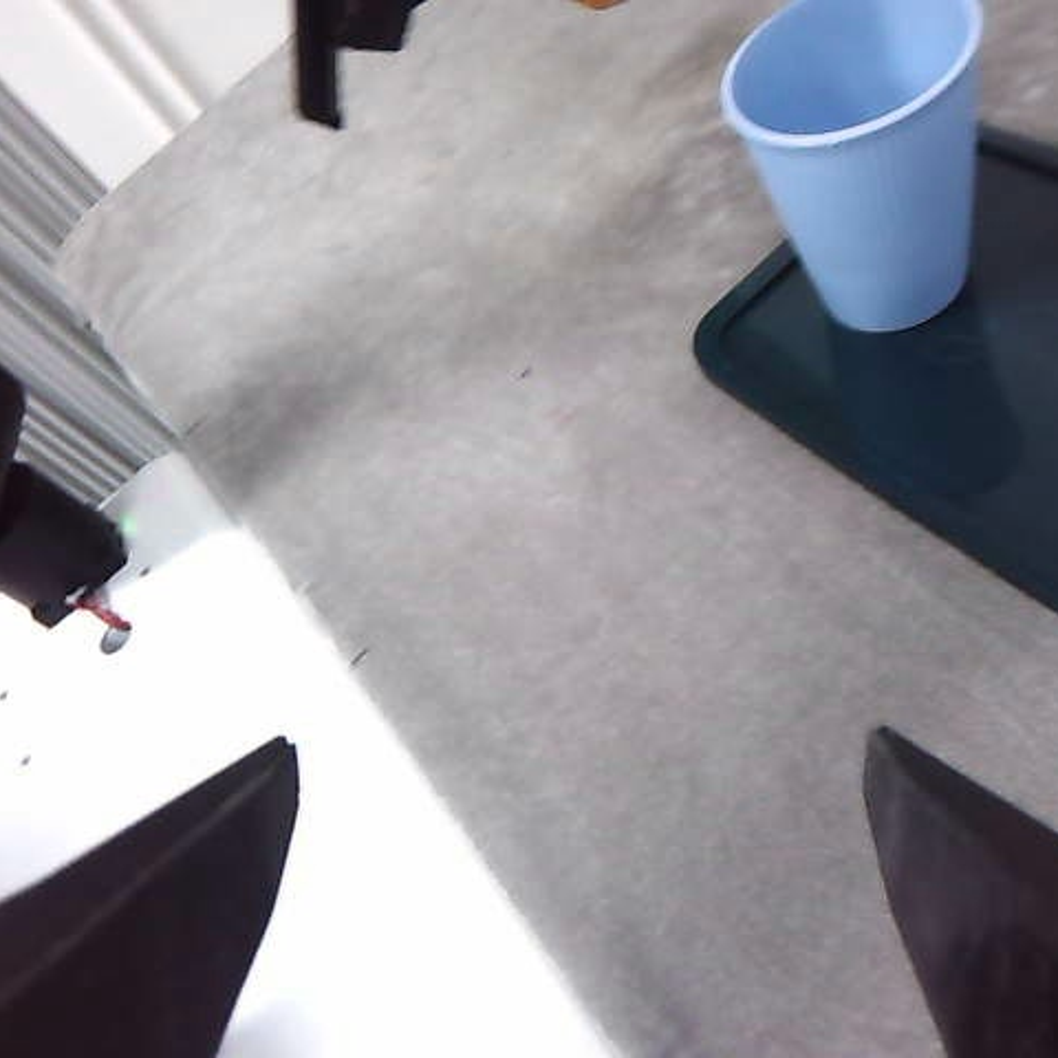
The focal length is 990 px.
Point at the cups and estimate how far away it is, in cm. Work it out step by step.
Pixel: (858, 144)
Edges: (754, 166), (973, 166)
Size in the image = 973 - 754 = 219 px
Actual size ≈ 7.4 cm
Depth = focal length * actual size / size in the image = 990 * 7.4 / 219 = 33.5 cm
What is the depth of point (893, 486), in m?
0.355
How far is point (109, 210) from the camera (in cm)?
77.0
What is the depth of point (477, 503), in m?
0.442
